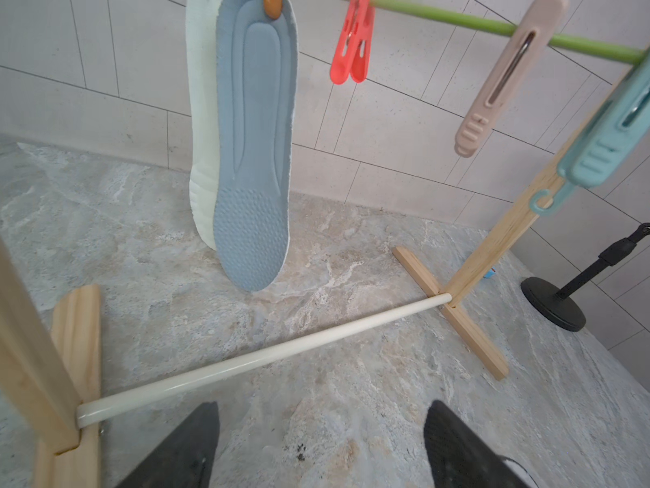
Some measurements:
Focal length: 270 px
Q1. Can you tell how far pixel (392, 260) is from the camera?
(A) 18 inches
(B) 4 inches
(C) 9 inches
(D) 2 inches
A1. A

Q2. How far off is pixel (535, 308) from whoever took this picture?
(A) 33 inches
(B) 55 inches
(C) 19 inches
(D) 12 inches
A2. C

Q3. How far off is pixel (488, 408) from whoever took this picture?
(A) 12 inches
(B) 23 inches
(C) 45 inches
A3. A

